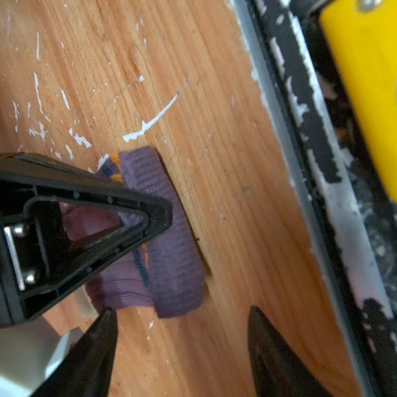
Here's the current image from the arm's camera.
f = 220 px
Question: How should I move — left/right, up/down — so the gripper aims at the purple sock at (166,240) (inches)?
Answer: left: 0.2 inches / up: 0.4 inches

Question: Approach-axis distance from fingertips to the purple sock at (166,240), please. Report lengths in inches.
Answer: about 1.5 inches

